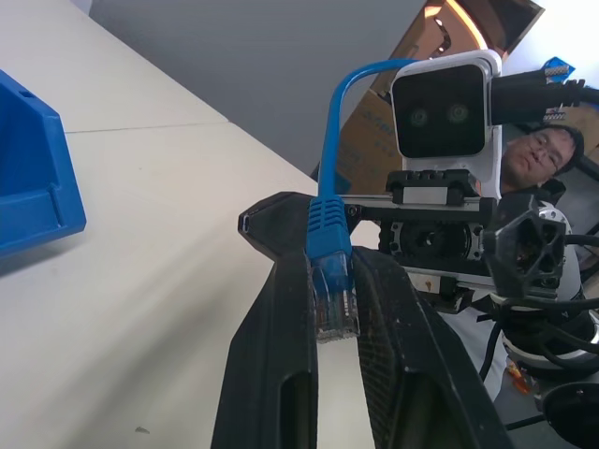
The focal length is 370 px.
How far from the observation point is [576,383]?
0.259m

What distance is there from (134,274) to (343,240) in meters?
0.196

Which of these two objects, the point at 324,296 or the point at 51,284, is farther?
the point at 51,284

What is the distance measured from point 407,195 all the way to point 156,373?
6.45 inches

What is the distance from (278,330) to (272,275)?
1.9 cm

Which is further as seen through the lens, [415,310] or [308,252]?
[308,252]

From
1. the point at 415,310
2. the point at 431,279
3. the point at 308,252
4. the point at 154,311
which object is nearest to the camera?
the point at 415,310

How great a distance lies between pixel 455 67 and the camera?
0.158 meters

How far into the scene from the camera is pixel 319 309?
0.091 meters

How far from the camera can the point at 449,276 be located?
0.152 m

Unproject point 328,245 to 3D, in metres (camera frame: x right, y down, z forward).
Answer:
(0.007, 0.005, 0.097)

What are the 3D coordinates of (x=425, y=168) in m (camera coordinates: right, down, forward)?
(0.060, -0.027, 0.176)

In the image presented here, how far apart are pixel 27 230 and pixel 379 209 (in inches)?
6.90

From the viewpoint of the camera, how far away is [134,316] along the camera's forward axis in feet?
0.729

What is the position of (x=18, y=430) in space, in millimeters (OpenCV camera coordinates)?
(-114, 84, 148)

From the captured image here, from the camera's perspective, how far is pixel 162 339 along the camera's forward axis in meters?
0.222

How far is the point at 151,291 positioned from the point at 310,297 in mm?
205

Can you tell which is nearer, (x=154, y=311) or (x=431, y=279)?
(x=431, y=279)

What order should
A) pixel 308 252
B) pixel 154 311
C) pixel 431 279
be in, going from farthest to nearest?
pixel 154 311
pixel 431 279
pixel 308 252

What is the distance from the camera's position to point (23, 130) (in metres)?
0.202

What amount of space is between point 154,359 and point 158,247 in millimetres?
100

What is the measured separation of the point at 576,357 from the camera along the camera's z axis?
10.20 inches

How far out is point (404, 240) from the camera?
0.172 meters
